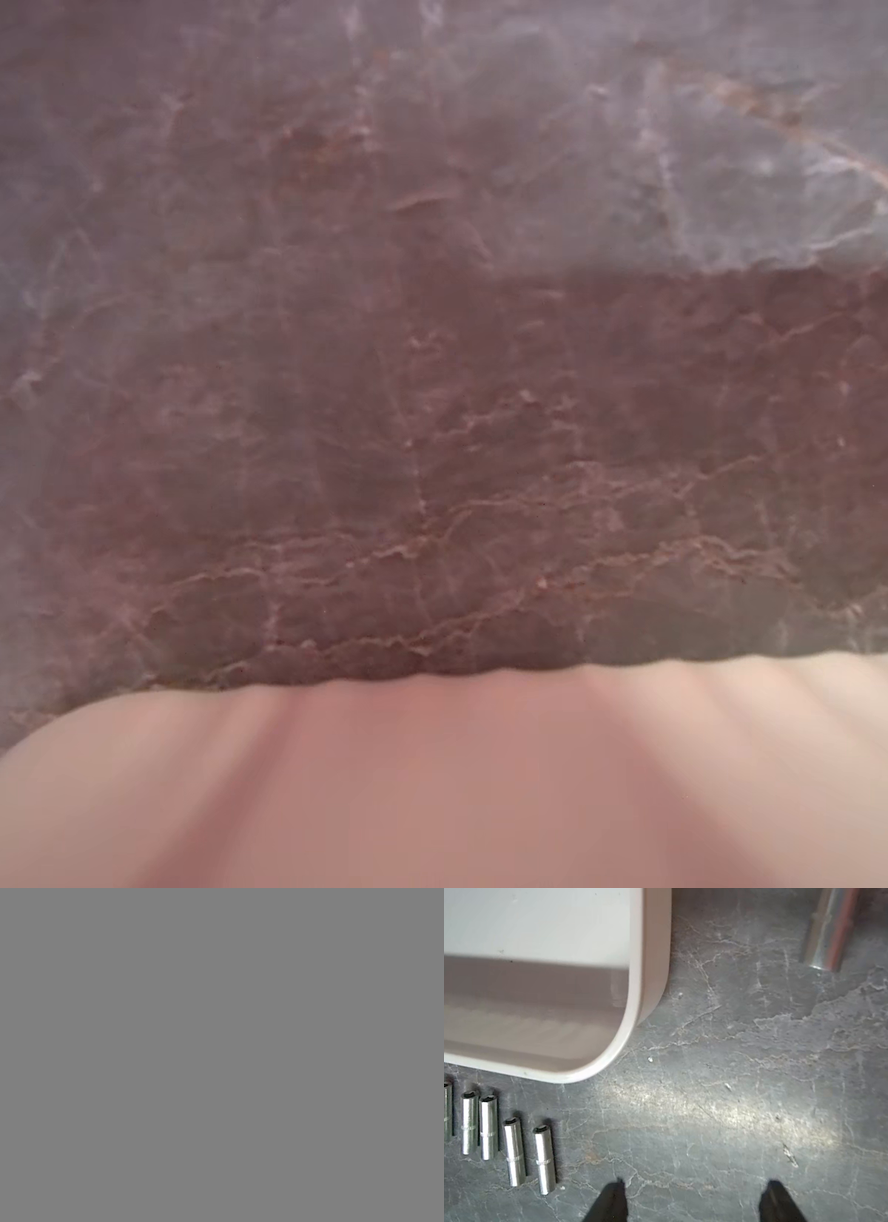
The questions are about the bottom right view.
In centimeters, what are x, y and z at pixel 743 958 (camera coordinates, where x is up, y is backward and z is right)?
(5.0, -19.1, 4.3)

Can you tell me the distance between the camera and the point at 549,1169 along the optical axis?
0.282m

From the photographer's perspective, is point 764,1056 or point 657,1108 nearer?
point 764,1056

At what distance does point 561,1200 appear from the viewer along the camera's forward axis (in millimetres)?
297

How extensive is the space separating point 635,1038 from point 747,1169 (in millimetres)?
101

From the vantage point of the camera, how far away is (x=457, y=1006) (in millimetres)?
271

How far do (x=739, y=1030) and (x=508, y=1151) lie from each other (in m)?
0.195

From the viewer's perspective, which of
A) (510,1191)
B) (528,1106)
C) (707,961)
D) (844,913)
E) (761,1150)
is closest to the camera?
(844,913)

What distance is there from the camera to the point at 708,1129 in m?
0.230

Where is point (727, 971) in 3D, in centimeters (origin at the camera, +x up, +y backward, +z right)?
(4.4, -19.7, 3.5)

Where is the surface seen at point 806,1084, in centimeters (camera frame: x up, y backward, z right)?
(-1.4, -19.9, 7.8)

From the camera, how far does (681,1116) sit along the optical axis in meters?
0.235

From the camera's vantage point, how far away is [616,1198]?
0.308 feet

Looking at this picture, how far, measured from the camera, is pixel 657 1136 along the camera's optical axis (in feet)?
0.809

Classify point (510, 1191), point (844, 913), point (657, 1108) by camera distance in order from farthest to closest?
1. point (510, 1191)
2. point (657, 1108)
3. point (844, 913)

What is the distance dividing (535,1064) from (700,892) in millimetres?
121

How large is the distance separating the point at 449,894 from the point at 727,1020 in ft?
0.698

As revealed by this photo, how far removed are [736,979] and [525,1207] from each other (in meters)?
0.243

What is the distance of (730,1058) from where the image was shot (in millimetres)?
211

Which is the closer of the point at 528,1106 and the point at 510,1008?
the point at 510,1008

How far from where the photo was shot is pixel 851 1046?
184 millimetres

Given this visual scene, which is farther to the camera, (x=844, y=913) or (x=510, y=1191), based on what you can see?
(x=510, y=1191)

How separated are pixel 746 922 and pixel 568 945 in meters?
0.113
